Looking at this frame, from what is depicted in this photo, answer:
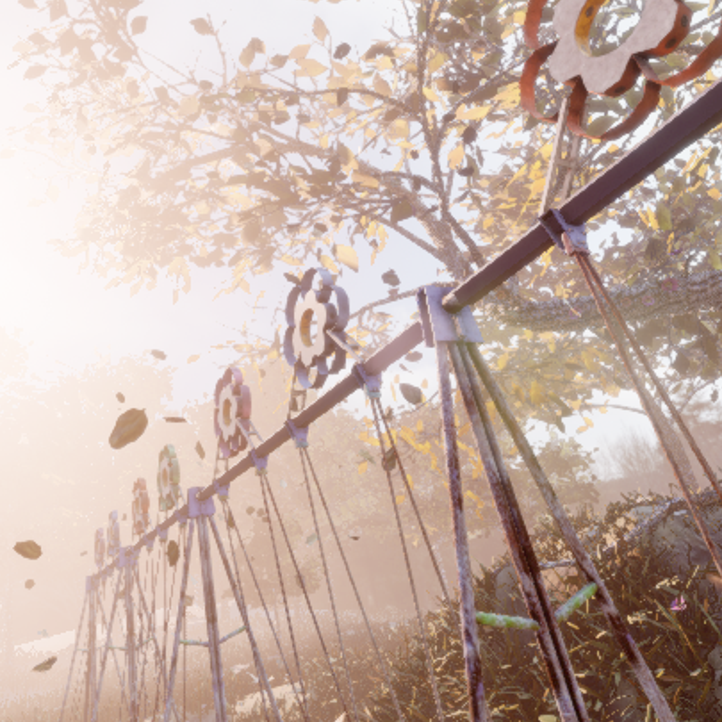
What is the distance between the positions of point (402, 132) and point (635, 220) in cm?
2263

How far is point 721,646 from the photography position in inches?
402

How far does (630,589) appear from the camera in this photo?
1173cm

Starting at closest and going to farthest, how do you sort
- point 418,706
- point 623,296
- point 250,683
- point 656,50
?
point 656,50
point 418,706
point 623,296
point 250,683

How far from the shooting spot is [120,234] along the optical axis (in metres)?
25.0

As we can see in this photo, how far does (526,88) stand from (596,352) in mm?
24494

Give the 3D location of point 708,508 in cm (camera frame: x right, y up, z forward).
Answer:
(751, -317, 1370)

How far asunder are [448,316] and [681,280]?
1424 cm

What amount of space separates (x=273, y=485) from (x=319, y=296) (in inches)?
2085

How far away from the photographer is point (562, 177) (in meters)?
18.9

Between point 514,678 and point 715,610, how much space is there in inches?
149

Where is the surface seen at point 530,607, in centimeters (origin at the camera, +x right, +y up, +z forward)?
(90, -134, 336)

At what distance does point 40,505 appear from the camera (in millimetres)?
59864

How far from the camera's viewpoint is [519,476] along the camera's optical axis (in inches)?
1812

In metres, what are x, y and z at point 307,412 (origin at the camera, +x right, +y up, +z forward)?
(-0.56, -0.48, 5.59)

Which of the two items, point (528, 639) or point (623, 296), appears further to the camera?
point (623, 296)

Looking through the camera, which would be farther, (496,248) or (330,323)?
(496,248)

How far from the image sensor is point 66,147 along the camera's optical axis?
2184cm

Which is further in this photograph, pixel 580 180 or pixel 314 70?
pixel 580 180

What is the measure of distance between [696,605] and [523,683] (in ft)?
10.9

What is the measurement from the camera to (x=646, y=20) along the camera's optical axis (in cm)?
278

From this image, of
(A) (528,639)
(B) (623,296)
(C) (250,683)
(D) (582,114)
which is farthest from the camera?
(C) (250,683)

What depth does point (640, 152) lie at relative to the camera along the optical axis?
2805 mm
